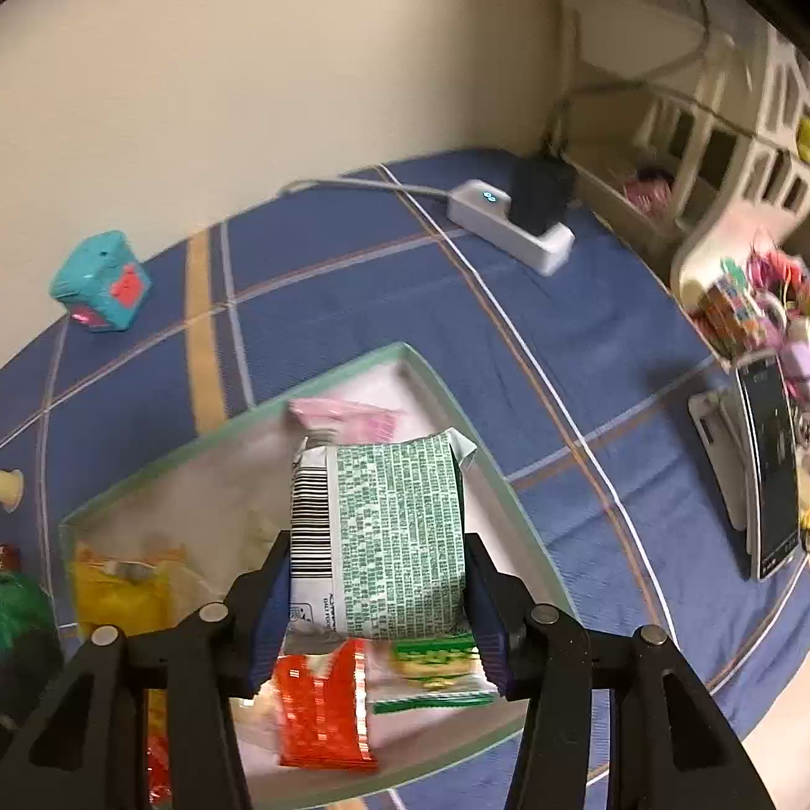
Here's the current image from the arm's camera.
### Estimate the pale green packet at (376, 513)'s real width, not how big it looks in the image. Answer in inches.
2 in

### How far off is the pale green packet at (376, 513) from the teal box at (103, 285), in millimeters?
349 mm

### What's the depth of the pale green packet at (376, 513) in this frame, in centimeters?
11 cm

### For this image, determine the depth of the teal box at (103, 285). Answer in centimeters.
28 cm

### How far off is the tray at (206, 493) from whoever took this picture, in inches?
10 in

